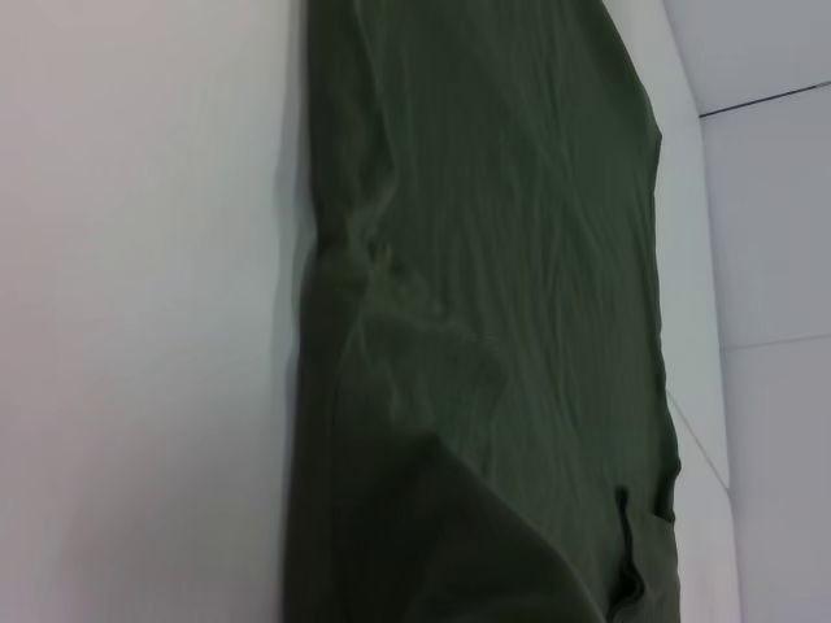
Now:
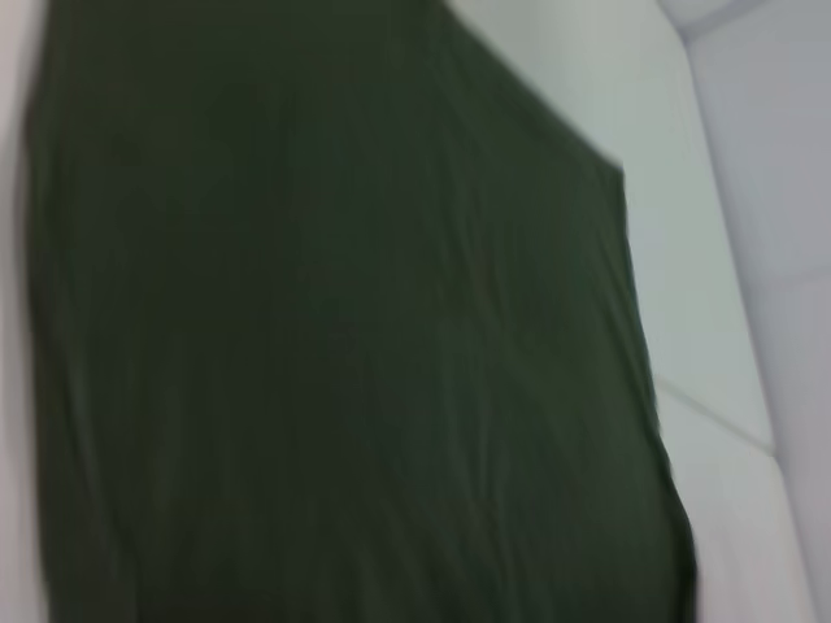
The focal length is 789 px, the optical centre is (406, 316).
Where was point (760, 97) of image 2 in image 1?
[762, 175]
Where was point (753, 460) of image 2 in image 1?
[717, 493]
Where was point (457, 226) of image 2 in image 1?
[556, 162]
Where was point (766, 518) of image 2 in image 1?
[722, 549]
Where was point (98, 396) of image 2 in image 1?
[331, 136]
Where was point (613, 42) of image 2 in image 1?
[658, 82]
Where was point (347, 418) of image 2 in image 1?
[475, 274]
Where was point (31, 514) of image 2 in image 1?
[272, 212]
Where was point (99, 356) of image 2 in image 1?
[333, 104]
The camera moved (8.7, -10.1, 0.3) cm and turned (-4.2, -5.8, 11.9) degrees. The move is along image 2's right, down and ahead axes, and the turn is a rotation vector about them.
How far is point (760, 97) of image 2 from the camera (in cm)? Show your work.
In image 1: (762, 175)
Lens distortion: small
With the camera's turn undone = (762, 175) rotated by (4.2, 5.8, -11.9) degrees = (824, 21)
Shift in y = 21 - 97 = -76 px
Pixels from centre = 21 - 316 = -295 px
Depth = (focal length · move down - pixels from centre · move ahead) / shift = (789 · (-10.1) - (-295) · 0.3) / (-76) = (-7968.9 - (-88.5)) / (-76) = -7880.4 / (-76) = 103.7 cm
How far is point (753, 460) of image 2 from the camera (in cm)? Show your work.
In image 1: (717, 493)
Lens distortion: small
With the camera's turn undone = (717, 493) rotated by (4.2, 5.8, -11.9) degrees = (834, 362)
Shift in y = 362 - 460 = -98 px
Pixels from centre = 362 - 316 = 46 px
Depth = (focal length · move down - pixels from centre · move ahead) / shift = (789 · (-10.1) - 46 · 0.3) / (-98) = (-7968.9 - 13.8) / (-98) = -7982.7 / (-98) = 81.5 cm
